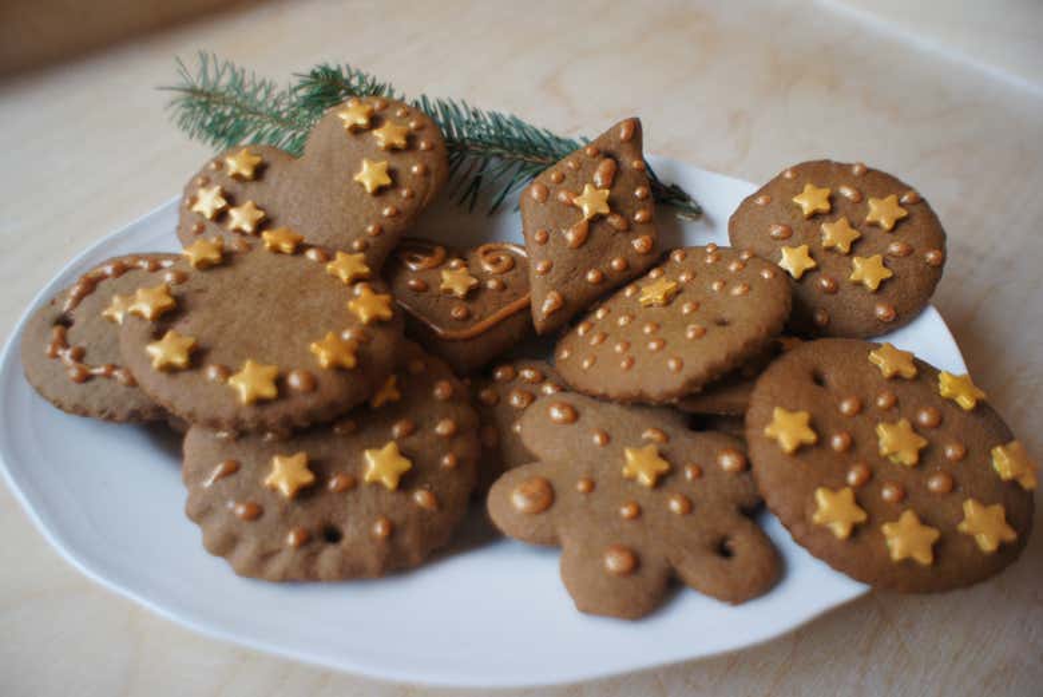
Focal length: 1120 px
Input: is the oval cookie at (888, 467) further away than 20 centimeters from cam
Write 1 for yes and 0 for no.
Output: 1
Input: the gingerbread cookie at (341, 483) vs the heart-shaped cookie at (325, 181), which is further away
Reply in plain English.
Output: Of the gingerbread cookie at (341, 483) and the heart-shaped cookie at (325, 181), the one sitting further away is the heart-shaped cookie.
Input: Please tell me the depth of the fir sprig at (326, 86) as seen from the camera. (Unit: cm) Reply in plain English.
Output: The camera sees the fir sprig at (326, 86) at a depth of 30.7 centimeters.
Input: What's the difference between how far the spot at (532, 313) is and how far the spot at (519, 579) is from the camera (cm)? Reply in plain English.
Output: In this image, the spot at (532, 313) is behind the spot at (519, 579) by roughly 4.1 centimeters.
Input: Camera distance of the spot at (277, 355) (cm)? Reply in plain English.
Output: Measured from the camera, the spot at (277, 355) is 24.8 centimeters away.
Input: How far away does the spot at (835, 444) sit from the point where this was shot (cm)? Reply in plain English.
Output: The spot at (835, 444) has a depth from the camera of 24.7 centimeters.
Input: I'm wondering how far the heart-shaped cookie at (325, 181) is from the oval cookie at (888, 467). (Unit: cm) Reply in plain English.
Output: Straight-line distance, the oval cookie at (888, 467) to the heart-shaped cookie at (325, 181): 15.5 centimeters.
